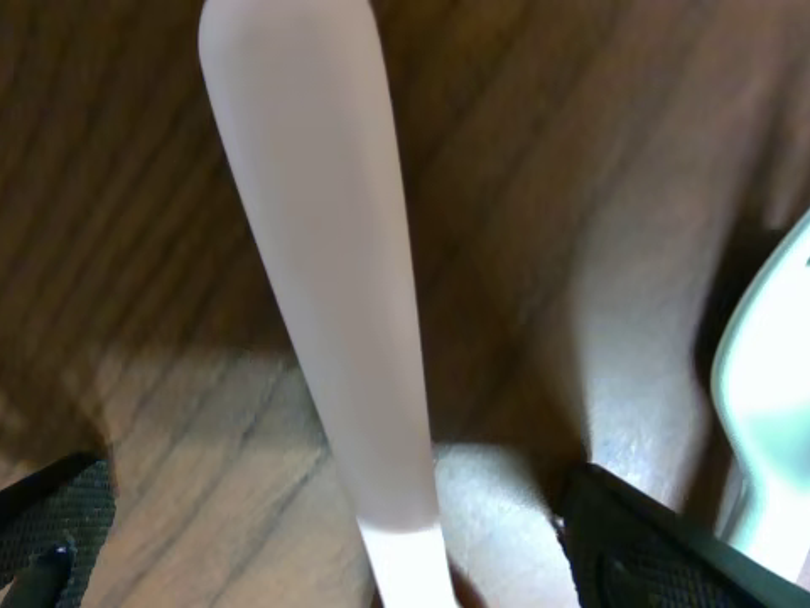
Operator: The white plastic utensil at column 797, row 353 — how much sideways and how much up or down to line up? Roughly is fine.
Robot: right by 69 millimeters and up by 31 millimeters
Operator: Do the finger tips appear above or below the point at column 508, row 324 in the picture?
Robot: below
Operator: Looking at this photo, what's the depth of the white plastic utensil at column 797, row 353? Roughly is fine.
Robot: 80 millimeters
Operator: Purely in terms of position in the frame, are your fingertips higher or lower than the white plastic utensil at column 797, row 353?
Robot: lower
